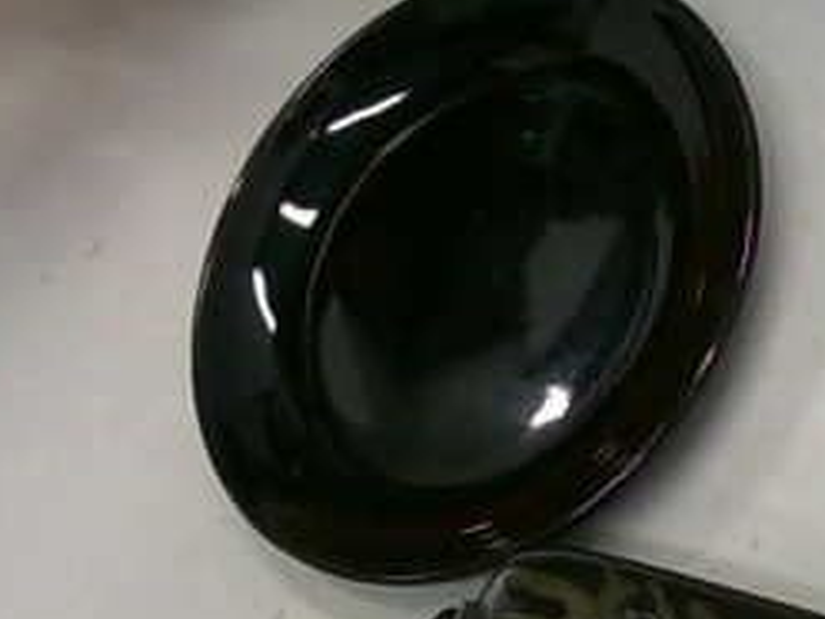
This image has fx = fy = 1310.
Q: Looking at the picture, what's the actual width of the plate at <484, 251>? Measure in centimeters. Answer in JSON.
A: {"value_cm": 14.8}
